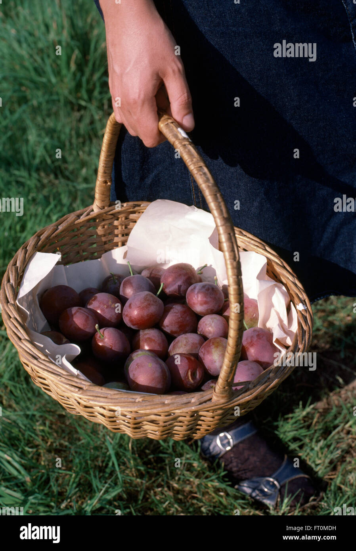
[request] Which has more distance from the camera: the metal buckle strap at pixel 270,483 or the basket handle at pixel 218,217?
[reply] metal buckle strap
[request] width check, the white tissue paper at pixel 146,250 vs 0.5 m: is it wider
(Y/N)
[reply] N.
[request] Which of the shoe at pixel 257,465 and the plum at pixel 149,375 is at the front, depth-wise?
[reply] plum
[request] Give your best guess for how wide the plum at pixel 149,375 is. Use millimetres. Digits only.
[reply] 45
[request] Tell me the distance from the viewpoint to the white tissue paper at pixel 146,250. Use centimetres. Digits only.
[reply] 85.4
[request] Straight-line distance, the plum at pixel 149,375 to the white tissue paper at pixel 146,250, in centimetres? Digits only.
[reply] 20.4
